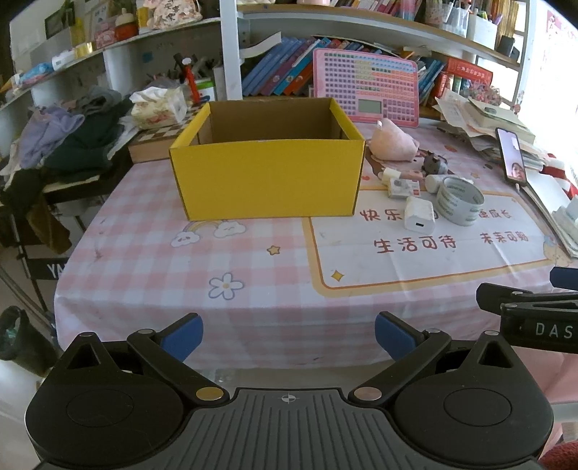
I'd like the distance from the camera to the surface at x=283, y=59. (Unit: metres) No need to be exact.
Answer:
Approx. 0.64 m
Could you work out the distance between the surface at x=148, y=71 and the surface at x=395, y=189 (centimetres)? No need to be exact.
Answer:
Approx. 99 cm
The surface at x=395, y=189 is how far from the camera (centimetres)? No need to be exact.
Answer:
Approx. 41 cm
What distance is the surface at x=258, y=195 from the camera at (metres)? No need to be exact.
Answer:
Approx. 0.35 m
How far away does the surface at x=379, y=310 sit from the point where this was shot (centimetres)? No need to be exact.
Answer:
Approx. 29 cm
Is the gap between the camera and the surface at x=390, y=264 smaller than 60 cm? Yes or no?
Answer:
Yes
